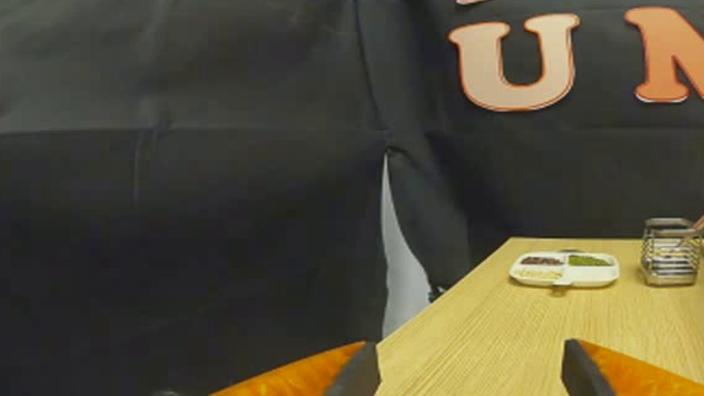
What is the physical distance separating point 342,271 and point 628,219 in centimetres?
71.1

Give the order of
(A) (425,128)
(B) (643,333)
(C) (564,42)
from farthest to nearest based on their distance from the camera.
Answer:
(A) (425,128)
(C) (564,42)
(B) (643,333)

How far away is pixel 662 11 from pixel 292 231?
1028 mm

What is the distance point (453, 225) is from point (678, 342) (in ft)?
2.62

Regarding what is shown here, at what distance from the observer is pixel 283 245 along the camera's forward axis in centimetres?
83.0

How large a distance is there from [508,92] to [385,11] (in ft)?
1.56

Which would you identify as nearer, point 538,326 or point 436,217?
point 538,326

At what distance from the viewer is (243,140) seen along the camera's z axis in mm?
752

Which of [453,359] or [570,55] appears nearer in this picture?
[453,359]

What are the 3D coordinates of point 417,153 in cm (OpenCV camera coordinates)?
(17.4, -13.7, 104.1)

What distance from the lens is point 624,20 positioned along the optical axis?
2.153 ft

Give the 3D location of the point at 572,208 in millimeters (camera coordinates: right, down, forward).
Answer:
(512, 29, 813)

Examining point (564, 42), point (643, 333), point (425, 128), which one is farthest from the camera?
point (425, 128)

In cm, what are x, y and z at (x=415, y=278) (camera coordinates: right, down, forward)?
(17.8, 26.8, 111.9)

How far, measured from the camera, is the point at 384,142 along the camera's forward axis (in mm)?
1097

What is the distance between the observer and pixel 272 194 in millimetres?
810

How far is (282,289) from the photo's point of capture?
2.690 feet

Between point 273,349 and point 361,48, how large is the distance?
910 millimetres

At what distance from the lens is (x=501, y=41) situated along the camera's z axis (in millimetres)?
852

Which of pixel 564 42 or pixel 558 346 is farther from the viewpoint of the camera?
pixel 564 42

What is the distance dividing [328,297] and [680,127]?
3.080 feet

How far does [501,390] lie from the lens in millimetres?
259

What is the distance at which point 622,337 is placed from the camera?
29.2 cm
